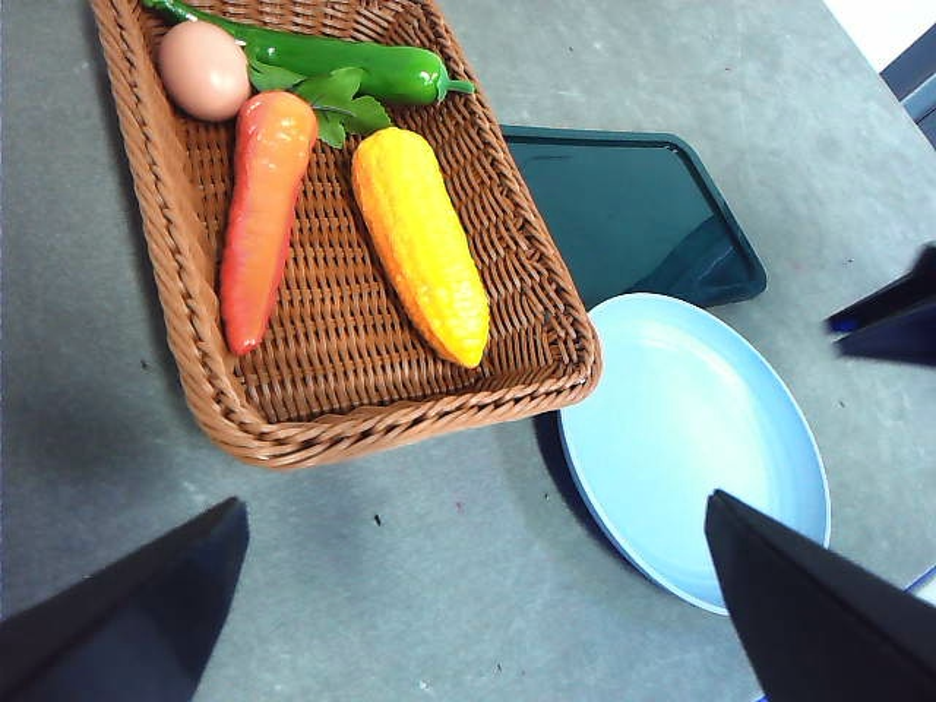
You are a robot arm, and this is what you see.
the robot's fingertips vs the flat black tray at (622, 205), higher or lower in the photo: Lower
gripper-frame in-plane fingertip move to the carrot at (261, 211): 10.3 centimetres left, then 2.4 centimetres up
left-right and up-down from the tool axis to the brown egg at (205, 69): 13.5 centimetres left, then 8.6 centimetres up
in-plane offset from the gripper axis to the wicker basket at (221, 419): 9.2 centimetres left, then 3.3 centimetres down
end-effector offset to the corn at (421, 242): 3.0 centimetres left, then 0.6 centimetres up, then 22.6 centimetres forward
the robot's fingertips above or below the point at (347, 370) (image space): Below
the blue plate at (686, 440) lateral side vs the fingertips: Right
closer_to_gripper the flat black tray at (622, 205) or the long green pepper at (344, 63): The long green pepper
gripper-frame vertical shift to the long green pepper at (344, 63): 9.2 centimetres up
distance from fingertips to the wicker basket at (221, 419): 14.4 centimetres
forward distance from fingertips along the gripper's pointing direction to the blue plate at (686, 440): 27.2 centimetres
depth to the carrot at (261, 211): 31.1 centimetres
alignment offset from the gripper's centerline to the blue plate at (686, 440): 13.1 centimetres right, then 13.1 centimetres down
